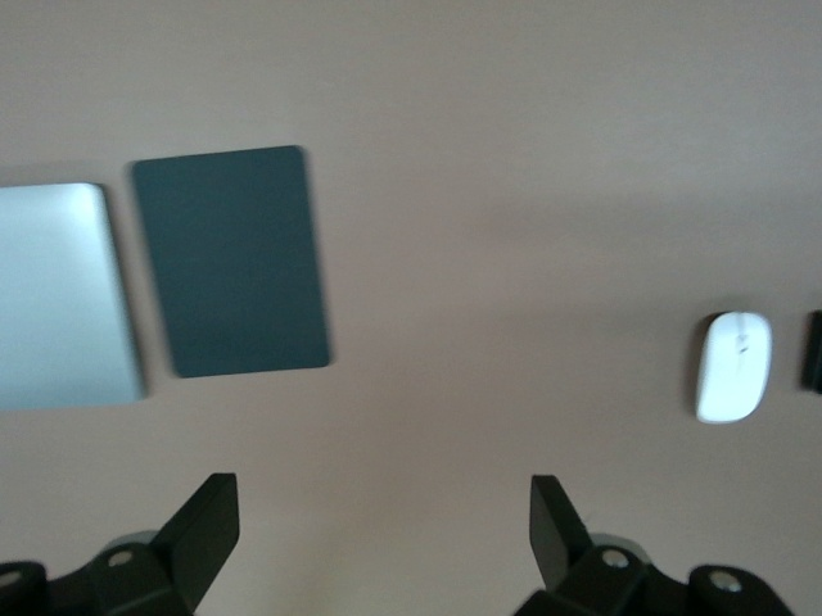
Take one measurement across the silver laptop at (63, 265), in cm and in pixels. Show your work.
True size ~ 21.3 cm
Endpoints: (59, 185), (71, 406)
Size in pixels = sqrt((71 - 59)**2 + (406 - 185)**2) = 221 px
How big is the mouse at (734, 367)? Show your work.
True size ~ 11.1 cm
Endpoints: (728, 421), (741, 311)
Size in pixels = sqrt((741 - 728)**2 + (421 - 311)**2) = 111 px
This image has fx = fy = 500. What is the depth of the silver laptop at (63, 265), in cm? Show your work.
Depth = focal length * true size / size in pixels = 500 * 21.3 / 221 = 48.2 cm
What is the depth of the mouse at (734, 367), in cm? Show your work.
Depth = focal length * true size / size in pixels = 500 * 11.1 / 111 = 50.0 cm
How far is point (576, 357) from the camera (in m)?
0.489
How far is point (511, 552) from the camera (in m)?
0.544
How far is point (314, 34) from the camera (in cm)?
41.4
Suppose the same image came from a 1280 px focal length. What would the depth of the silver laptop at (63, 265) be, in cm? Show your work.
Depth = focal length * true size / size in pixels = 1280 * 21.3 / 221 = 123.4 cm
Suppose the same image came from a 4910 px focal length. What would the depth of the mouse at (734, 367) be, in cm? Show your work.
Depth = focal length * true size / size in pixels = 4910 * 11.1 / 111 = 491.0 cm
